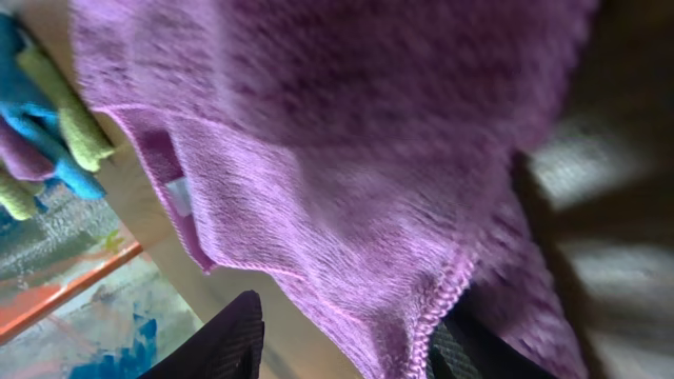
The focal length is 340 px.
| estimated 3D distance, the surface at (225, 295) to the surface at (105, 281) (cm) | 90.3 |
| further back: the surface at (105, 281) or the surface at (361, 280) | surface at (105, 281) |
| depth at the surface at (222, 174) (cm) | 11.4 |
| closest to lens, the surface at (87, 205) or the surface at (170, 73) | surface at (170, 73) |
| camera-to-surface at (225, 295) distance (cm) | 36.8 |
| Euclidean distance the surface at (387, 272) to the surface at (87, 205) (cm) | 123.4 |
